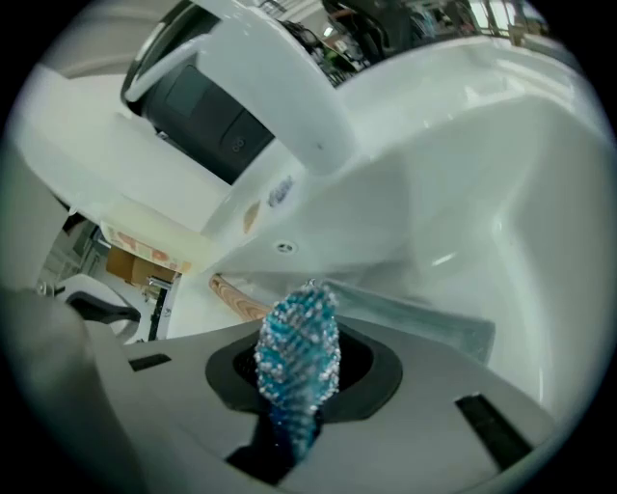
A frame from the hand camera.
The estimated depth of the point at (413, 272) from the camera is 15.4 centimeters.
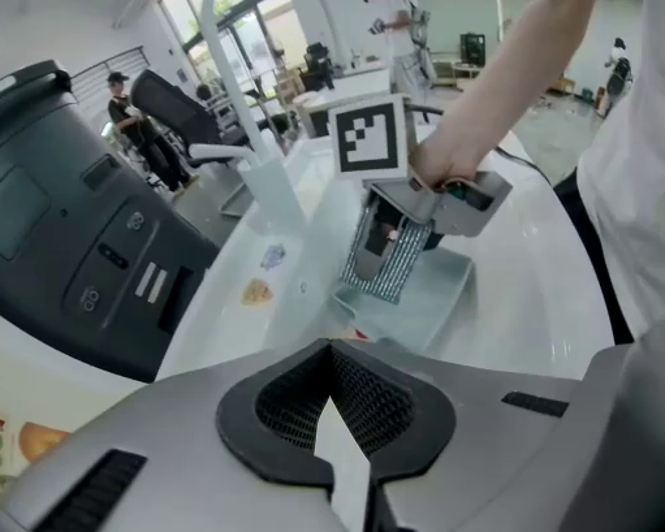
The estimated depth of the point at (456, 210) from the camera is 15.0 centimeters.
